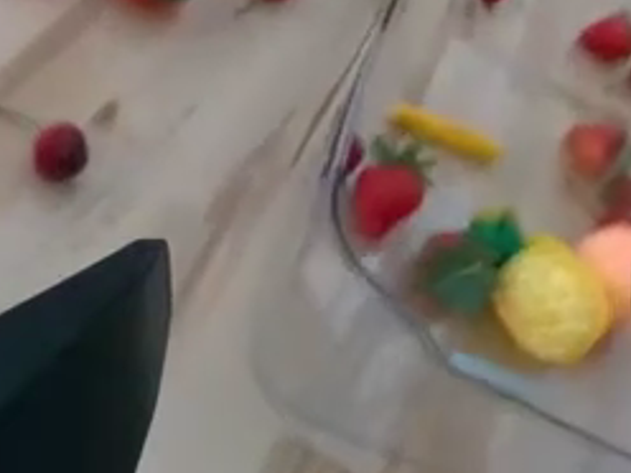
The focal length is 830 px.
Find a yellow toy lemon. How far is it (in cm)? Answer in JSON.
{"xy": [555, 311], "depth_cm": 36.5}
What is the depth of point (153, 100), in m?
0.386
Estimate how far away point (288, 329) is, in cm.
34.3
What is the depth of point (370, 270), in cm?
37.8
